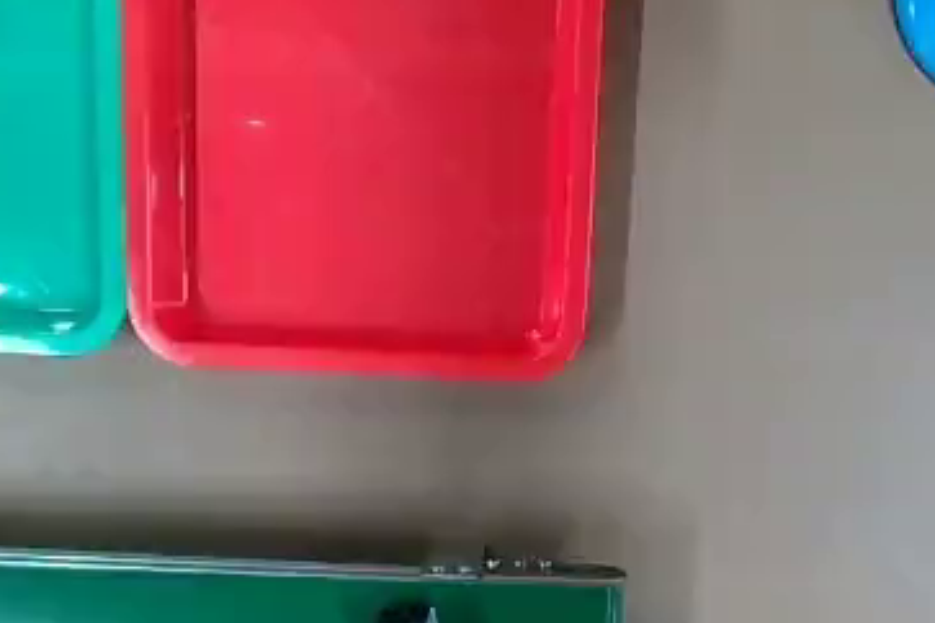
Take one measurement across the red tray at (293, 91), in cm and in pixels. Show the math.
Physical span: about 26.0 cm
Opposite edges: (127, 91), (596, 91)
Span in pixels = 596 - 127 = 469 px
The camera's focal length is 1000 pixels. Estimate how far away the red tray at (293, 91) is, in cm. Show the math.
Depth = focal length * physical span / span in pixels = 1000 * 26.0 / 469 = 55.4 cm
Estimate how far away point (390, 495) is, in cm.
61.9
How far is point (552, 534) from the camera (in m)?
0.621
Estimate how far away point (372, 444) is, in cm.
61.4
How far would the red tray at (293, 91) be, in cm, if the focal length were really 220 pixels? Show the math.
Depth = focal length * physical span / span in pixels = 220 * 26.0 / 469 = 12.2 cm
